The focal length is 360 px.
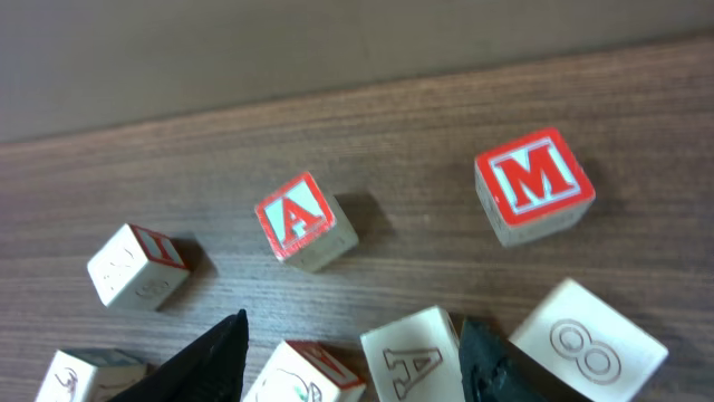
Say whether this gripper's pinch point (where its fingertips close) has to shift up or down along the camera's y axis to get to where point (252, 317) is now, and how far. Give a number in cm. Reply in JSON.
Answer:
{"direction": "down", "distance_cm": 2.2}

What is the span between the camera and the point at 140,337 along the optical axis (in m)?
0.192

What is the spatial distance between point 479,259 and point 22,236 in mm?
307

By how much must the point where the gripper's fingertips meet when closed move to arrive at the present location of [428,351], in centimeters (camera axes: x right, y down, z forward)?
(2.4, 1.3, 1.9)

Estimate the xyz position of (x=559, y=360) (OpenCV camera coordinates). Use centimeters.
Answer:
(6.1, 4.7, 10.5)

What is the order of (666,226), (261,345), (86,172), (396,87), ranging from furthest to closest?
(86,172), (396,87), (261,345), (666,226)

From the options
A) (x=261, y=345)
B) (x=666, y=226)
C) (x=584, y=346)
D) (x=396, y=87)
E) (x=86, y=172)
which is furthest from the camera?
(x=86, y=172)

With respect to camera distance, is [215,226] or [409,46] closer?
[409,46]

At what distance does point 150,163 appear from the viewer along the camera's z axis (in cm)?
24.0

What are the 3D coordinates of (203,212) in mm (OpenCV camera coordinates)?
(-87, 7, 209)

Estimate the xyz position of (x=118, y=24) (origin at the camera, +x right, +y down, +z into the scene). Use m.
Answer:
(-0.116, -0.087, 0.177)

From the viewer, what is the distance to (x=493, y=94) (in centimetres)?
17.6

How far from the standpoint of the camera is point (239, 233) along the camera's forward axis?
0.195m

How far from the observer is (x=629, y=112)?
0.153 meters

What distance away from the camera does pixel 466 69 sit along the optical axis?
0.185 meters

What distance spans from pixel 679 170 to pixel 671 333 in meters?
0.062

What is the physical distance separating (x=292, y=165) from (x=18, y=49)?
0.551ft

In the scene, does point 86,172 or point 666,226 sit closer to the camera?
point 666,226

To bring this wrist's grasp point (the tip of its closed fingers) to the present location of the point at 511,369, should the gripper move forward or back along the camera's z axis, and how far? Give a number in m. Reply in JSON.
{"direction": "back", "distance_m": 0.029}

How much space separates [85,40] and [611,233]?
0.266 metres

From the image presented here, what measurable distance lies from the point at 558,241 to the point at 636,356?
5.2 centimetres

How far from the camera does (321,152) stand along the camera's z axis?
7.72 inches

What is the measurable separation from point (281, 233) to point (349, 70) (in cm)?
9.9

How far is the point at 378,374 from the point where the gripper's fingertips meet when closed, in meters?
0.032

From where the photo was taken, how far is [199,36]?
0.181m

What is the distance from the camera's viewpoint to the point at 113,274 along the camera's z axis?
0.573ft

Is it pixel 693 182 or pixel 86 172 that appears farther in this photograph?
pixel 86 172
